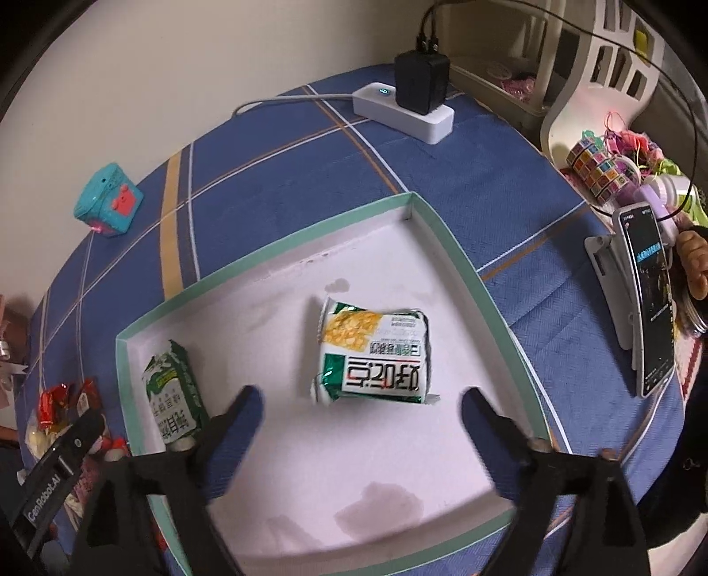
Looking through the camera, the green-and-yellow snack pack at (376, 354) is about 14.7 cm away.
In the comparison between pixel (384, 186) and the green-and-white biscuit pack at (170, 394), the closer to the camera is the green-and-white biscuit pack at (170, 394).
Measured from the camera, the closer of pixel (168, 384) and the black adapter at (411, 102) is pixel (168, 384).
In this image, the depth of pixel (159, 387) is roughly 15.5 cm.
